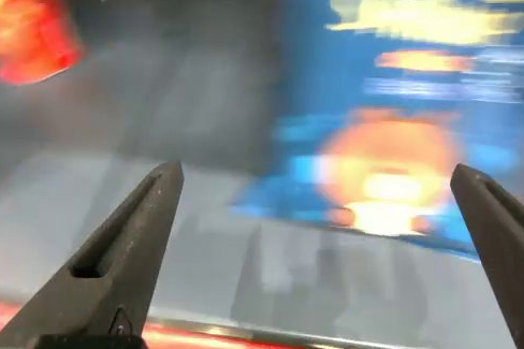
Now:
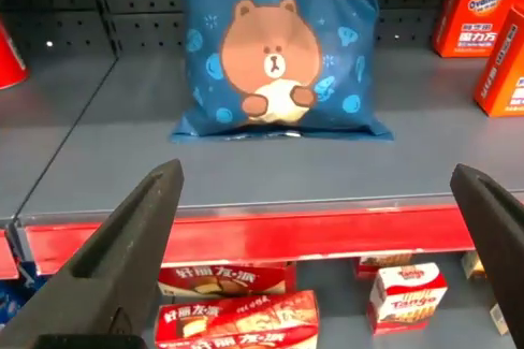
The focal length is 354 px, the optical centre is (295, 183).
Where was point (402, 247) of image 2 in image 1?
out of view
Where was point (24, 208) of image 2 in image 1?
hidden
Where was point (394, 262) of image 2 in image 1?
hidden
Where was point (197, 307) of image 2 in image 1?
hidden
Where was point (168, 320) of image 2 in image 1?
hidden
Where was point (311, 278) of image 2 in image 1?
hidden
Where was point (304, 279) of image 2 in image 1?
hidden
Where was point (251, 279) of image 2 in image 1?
hidden
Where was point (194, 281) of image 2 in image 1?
hidden
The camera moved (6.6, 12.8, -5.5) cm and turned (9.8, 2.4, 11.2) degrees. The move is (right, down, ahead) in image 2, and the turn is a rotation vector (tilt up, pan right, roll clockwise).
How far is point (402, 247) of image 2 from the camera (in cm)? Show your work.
Match in image 1: out of view, so can't triangulate
Estimated depth ≈ 30.0 cm
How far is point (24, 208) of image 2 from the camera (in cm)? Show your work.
Match in image 1: hidden, so can't triangulate
Estimated depth ≈ 27.3 cm
